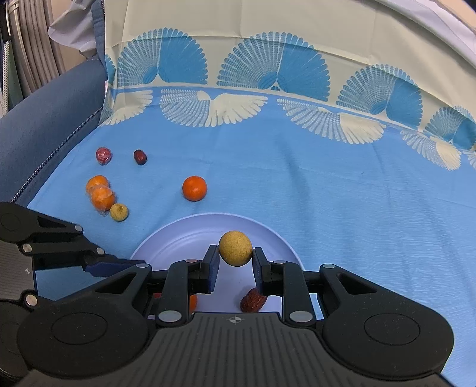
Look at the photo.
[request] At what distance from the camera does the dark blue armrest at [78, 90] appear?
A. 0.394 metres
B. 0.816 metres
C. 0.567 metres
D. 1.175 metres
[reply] A. 0.394 metres
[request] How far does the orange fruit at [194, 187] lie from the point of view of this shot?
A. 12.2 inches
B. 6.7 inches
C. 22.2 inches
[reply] A. 12.2 inches
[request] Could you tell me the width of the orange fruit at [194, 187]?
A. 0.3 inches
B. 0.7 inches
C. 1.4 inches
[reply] C. 1.4 inches
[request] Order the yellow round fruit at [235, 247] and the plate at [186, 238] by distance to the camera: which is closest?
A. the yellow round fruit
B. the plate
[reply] A. the yellow round fruit
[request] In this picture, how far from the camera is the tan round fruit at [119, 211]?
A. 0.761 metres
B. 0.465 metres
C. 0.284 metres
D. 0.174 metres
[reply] C. 0.284 metres
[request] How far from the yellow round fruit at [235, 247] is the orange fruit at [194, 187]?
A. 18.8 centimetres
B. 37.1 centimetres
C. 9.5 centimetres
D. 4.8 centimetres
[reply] A. 18.8 centimetres
